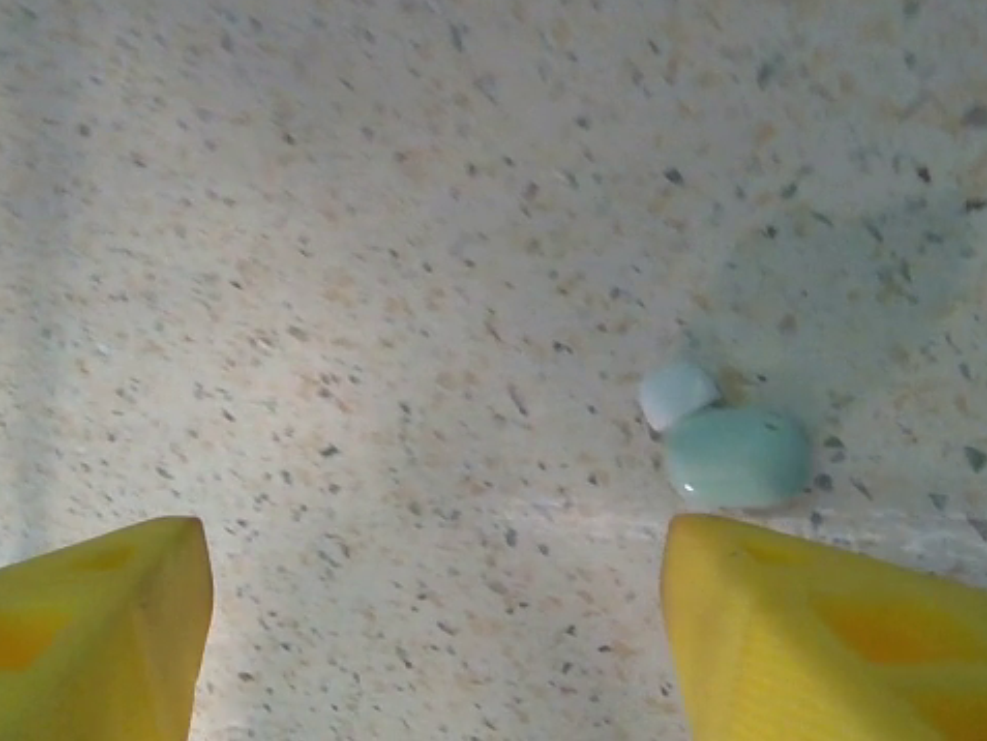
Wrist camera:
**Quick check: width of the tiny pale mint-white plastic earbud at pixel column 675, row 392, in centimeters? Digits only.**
1.2

